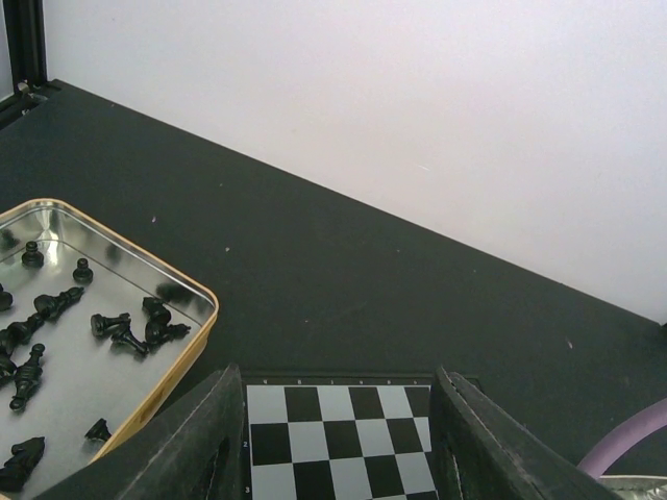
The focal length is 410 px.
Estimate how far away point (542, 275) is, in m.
0.756
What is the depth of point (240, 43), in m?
0.525
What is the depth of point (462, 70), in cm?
52.6
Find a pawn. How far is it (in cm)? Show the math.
Location: (33, 257)
Opposite edges: (32, 241), (32, 267)
Apparent span = 267 - 241 = 26 px
True span ≈ 2.3 cm
Distance from the camera = focal length × true span / apparent span = 410 × 2.3 / 26 = 36.3 cm
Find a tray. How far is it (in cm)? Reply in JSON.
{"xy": [94, 379], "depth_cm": 31.0}
